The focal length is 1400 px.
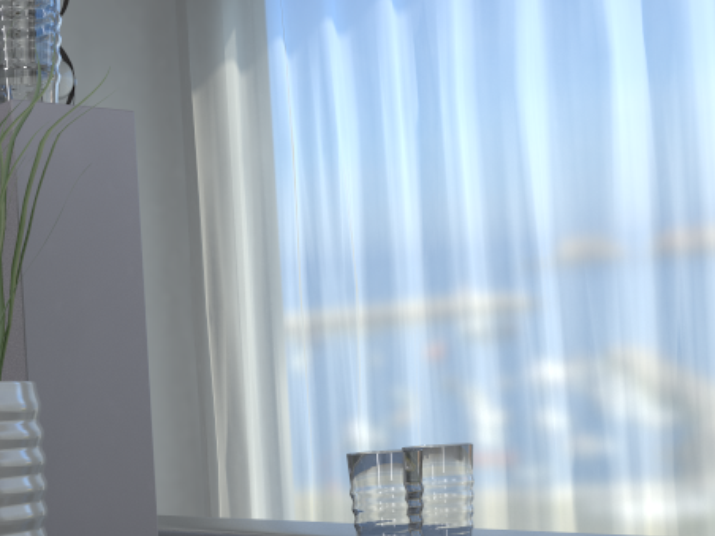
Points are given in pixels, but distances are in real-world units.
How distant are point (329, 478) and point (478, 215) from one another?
1.24m

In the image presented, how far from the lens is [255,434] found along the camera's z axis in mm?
5721

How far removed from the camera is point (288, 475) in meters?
5.53

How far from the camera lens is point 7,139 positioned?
3.22 feet

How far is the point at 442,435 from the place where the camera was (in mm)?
4836

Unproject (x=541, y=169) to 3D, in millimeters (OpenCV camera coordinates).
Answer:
(581, -306, 4514)

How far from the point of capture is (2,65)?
105cm

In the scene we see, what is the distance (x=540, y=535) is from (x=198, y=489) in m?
4.59

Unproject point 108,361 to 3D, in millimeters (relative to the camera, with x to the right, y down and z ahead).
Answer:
(-180, 67, 1002)

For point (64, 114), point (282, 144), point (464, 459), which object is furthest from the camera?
point (282, 144)

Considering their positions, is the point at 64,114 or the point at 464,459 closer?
the point at 64,114

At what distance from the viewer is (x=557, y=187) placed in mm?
4446

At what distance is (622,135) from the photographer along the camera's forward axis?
14.2 ft

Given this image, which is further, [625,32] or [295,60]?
[295,60]

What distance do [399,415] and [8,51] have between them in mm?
4093

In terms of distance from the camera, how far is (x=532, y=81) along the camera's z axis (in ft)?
15.0

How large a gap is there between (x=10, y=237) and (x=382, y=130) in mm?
4226

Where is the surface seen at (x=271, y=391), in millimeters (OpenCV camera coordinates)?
(-345, 493, 5577)

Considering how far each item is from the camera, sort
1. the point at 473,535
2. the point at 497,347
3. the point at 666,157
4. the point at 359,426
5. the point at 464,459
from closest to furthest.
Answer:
the point at 464,459, the point at 473,535, the point at 666,157, the point at 497,347, the point at 359,426

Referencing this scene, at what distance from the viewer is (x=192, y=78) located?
6.00 metres

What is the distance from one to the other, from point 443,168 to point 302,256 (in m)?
0.76

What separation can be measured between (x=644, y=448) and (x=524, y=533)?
266cm

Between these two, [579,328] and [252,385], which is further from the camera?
[252,385]
